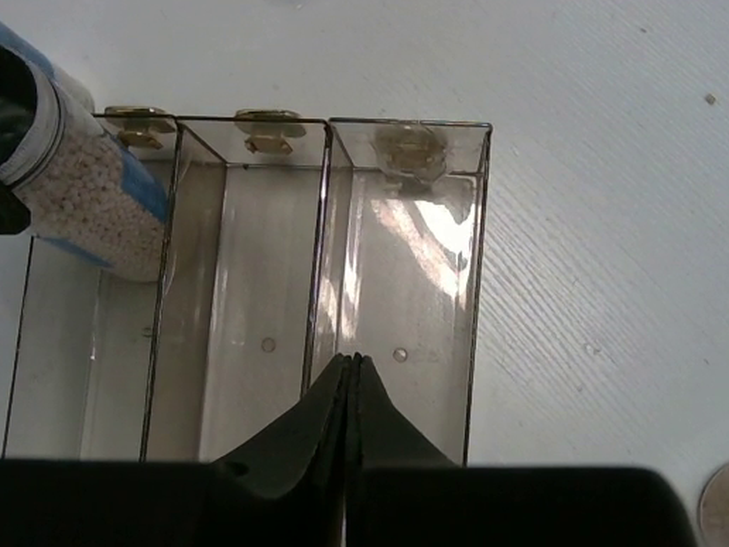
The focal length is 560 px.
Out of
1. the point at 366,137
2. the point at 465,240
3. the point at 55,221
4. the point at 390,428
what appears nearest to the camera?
the point at 390,428

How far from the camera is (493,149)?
1.078 feet

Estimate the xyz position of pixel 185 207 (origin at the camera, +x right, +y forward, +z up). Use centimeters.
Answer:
(-9.6, 30.1, 3.5)

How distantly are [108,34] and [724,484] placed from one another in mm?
462

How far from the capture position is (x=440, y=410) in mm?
310

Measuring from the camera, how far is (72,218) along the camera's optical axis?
0.234 metres

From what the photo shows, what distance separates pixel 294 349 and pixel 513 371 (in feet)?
0.418

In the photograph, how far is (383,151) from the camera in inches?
11.94

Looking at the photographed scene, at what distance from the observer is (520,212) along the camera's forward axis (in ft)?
1.052

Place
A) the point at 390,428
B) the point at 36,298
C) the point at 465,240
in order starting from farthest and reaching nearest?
the point at 36,298, the point at 465,240, the point at 390,428

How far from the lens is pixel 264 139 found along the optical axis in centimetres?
30.8

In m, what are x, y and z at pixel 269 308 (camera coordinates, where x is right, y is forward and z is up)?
(-0.057, 0.334, -0.022)

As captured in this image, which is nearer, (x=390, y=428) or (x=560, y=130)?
(x=390, y=428)

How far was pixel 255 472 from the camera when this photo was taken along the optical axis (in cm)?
7.2

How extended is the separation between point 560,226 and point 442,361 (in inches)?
4.02

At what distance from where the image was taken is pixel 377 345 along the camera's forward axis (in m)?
0.321

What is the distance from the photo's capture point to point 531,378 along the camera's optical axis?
0.305 meters

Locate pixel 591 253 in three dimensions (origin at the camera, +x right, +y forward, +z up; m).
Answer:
(0.129, 0.311, 0.011)

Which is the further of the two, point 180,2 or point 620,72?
point 180,2

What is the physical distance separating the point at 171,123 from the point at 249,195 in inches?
2.41

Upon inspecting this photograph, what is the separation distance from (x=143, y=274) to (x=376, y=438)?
0.879 feet

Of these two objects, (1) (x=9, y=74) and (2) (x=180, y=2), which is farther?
(2) (x=180, y=2)

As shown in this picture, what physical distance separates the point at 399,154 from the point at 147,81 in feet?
0.606
